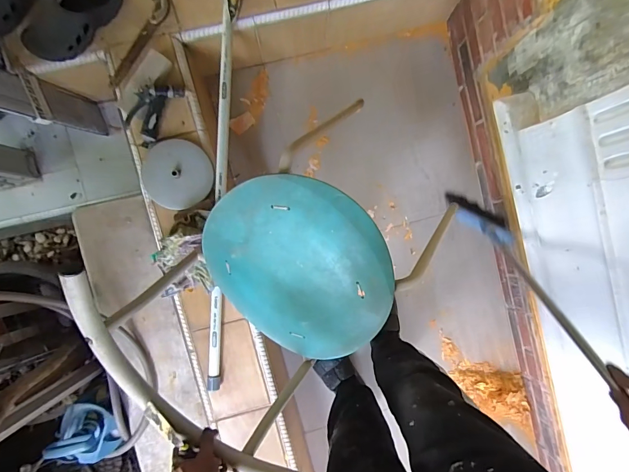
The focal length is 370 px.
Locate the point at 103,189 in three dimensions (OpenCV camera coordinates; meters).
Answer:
(-0.652, -0.140, 1.194)

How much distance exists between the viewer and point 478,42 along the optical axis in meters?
1.01

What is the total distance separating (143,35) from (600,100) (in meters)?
1.01

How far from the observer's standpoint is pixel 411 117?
117.6 centimetres

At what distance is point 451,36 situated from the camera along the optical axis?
3.745ft

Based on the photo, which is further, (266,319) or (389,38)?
(389,38)

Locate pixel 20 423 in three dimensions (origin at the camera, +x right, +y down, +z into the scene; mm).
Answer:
(-592, 381, 765)

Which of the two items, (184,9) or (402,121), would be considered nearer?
(184,9)

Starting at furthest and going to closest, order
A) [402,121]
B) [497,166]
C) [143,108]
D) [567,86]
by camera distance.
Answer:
1. [402,121]
2. [497,166]
3. [143,108]
4. [567,86]

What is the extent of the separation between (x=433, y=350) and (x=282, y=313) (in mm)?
652

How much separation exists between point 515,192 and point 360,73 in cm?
58.4

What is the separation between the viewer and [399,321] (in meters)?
1.15

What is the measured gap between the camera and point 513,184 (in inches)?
34.91

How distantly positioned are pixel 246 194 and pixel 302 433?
864 mm

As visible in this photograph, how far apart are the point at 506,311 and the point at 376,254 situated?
0.79 metres

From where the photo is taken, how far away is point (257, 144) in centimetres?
117.2

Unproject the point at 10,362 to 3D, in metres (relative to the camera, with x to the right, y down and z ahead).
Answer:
(-0.711, 0.298, 0.896)

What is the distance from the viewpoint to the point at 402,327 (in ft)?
3.75

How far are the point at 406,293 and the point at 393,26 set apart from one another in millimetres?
803

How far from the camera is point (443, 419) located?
603 millimetres

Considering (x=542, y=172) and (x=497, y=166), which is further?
(x=497, y=166)

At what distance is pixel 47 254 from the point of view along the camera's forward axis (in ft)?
4.43

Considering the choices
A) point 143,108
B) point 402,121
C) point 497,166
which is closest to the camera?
point 143,108
